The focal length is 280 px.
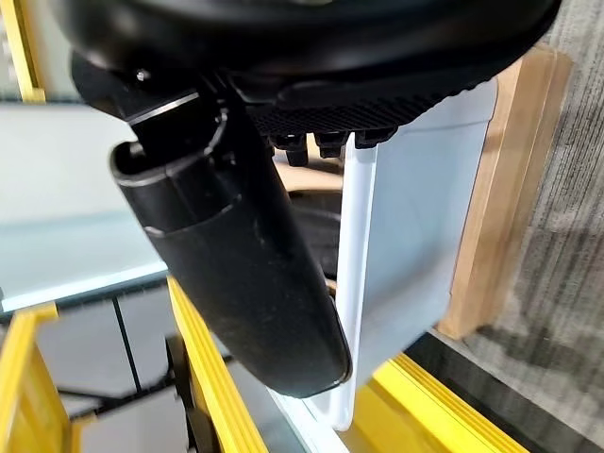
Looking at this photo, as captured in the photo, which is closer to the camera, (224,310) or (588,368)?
(224,310)

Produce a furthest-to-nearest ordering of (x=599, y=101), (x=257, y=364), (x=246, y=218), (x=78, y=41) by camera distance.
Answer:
(x=599, y=101), (x=257, y=364), (x=246, y=218), (x=78, y=41)

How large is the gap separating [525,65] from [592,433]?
2.250 feet

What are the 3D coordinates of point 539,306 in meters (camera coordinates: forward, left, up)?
(0.583, -0.485, -0.146)

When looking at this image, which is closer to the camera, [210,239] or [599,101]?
[210,239]

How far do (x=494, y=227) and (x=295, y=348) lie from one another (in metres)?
0.539

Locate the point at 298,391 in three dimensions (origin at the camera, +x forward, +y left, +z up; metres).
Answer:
(0.092, 0.001, -0.051)

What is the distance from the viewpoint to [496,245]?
514 millimetres

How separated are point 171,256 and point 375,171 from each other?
0.870 feet

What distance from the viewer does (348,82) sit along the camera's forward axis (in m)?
0.052

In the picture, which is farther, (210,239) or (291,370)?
(291,370)

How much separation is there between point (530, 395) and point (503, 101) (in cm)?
61.9

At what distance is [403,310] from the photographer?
0.404 meters

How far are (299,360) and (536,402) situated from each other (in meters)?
0.803

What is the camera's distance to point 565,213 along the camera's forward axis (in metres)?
0.522

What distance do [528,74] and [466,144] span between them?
15.3cm

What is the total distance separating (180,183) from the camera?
2.15 inches

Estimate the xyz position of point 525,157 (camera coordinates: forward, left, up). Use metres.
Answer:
(0.496, -0.387, 0.135)

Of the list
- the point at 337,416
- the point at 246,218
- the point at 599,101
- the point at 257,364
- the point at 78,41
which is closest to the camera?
the point at 78,41

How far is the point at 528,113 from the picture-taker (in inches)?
18.41

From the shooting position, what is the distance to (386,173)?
1.022ft

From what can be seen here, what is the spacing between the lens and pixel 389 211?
1.078 feet

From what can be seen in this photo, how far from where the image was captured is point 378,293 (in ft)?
1.147
